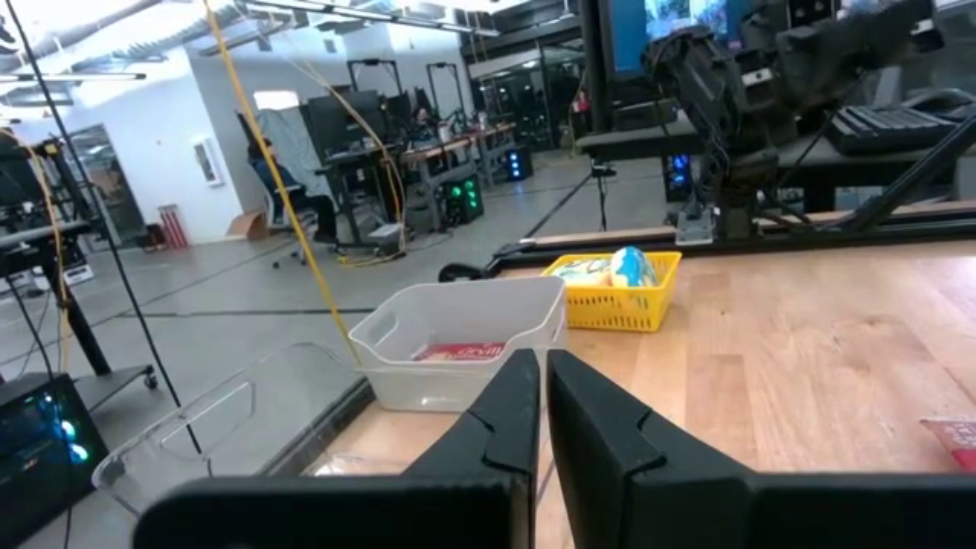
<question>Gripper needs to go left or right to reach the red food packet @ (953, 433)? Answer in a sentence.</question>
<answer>The lateral correction needed for the red food packet @ (953, 433) is to the right.</answer>
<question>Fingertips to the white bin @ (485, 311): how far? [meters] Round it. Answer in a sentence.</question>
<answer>From the fingertips, the distance to the white bin @ (485, 311) comes to 0.43m.</answer>
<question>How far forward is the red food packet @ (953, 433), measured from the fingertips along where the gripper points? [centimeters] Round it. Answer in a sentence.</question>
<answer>The remaining forward travel before the fingers are even with the red food packet @ (953, 433) is 16cm.</answer>
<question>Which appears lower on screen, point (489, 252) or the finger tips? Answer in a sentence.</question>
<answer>In the photo, the finger tips appear lower than point (489, 252).</answer>
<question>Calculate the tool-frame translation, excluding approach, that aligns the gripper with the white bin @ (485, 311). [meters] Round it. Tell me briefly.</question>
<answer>Shift 0.02m left and 0.16m down.</answer>
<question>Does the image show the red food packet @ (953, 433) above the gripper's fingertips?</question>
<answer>No.</answer>
